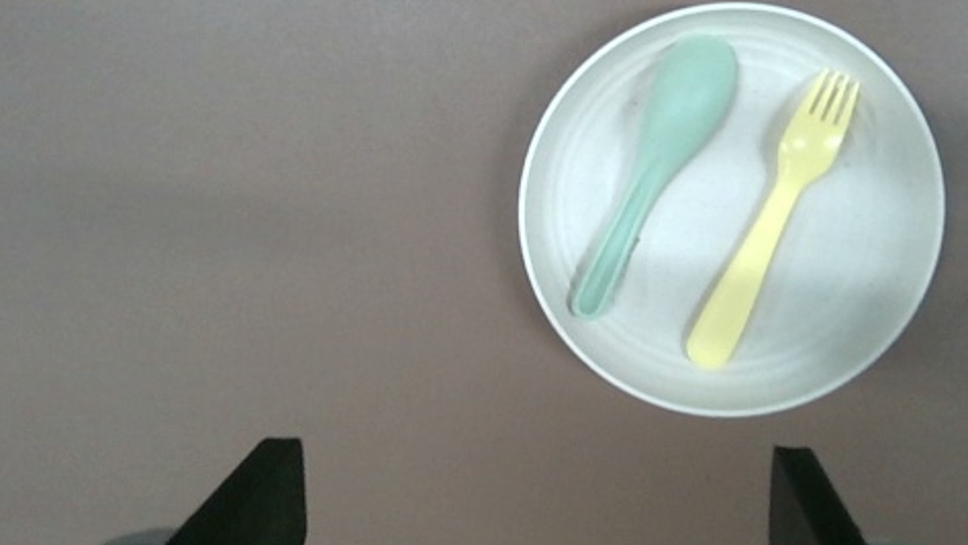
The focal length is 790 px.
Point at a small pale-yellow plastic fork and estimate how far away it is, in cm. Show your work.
Pixel: (819, 121)
Endpoints: (700, 363), (845, 75)
Apparent span = √((845 − 700)² + (363 − 75)²) = 322 px
Real span ≈ 15.9 cm
Depth = focal length × real span ÷ apparent span = 790 × 15.9 ÷ 322 = 39.0 cm
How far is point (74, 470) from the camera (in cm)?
43.9
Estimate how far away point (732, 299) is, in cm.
39.6
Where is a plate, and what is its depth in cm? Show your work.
Pixel: (852, 272)
Endpoints: (519, 209), (944, 209)
Apparent span = 944 − 519 = 425 px
Real span ≈ 20.1 cm
Depth = focal length × real span ÷ apparent span = 790 × 20.1 ÷ 425 = 37.4 cm
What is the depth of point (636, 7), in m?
0.385
